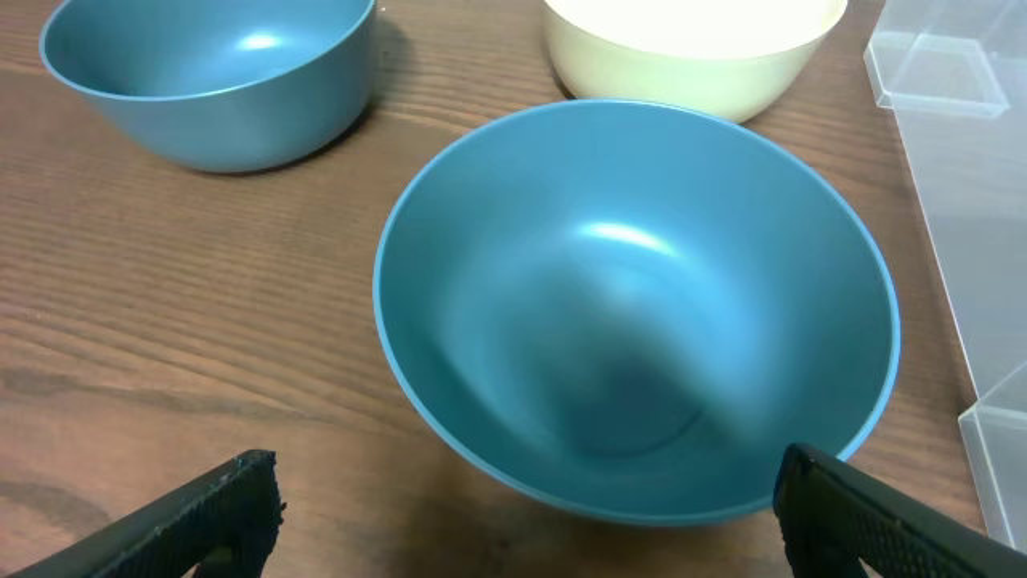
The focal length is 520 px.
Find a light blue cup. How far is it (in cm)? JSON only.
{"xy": [636, 310], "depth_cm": 23.0}
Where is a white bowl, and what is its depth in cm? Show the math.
Pixel: (636, 65)
Edges: (552, 61), (806, 61)
Apparent size = 806 - 552 = 254 px
Physical size ~ 13.0 cm
Depth = focal length * physical size / apparent size = 520 * 13.0 / 254 = 26.6 cm
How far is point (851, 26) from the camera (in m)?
0.37
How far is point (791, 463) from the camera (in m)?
0.09
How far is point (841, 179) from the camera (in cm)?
27.9
